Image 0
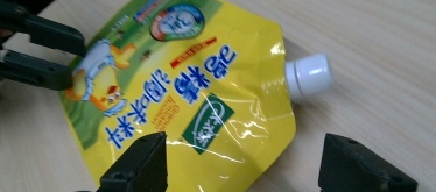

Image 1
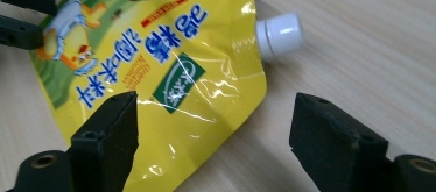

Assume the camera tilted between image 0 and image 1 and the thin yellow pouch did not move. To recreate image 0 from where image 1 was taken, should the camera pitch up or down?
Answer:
up
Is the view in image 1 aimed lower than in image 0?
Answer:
yes
